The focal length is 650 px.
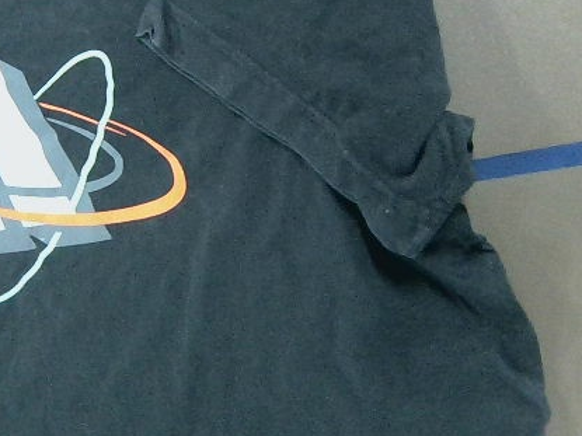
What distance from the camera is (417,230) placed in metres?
0.262

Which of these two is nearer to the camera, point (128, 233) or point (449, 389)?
point (449, 389)

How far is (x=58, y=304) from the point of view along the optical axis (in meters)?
0.369

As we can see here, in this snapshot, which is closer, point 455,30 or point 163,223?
point 455,30

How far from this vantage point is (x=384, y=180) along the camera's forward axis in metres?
0.261

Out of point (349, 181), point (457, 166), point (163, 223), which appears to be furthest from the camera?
point (163, 223)

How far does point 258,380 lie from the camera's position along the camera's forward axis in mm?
330

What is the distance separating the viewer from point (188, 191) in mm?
335

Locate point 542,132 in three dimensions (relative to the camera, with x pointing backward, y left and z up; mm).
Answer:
(-278, -106, 36)

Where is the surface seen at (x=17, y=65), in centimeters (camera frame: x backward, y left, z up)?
(-36.2, 15.8, 8.8)

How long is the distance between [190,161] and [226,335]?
9.1cm

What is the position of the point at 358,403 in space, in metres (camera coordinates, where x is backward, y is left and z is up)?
(-0.313, -0.031, -0.086)

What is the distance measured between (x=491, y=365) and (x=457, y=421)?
1.21 inches

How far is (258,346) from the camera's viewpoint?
329 mm

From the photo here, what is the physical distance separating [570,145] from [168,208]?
0.635 feet

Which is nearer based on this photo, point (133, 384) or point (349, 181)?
point (349, 181)

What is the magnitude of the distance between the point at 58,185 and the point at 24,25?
0.309 feet

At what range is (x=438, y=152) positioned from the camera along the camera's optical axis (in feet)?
0.833

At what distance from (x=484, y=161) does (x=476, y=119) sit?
0.74 inches

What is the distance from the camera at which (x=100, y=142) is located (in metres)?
0.350

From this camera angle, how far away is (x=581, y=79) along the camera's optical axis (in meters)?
0.272

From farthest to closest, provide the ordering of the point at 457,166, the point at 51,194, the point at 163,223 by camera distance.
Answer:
the point at 51,194
the point at 163,223
the point at 457,166
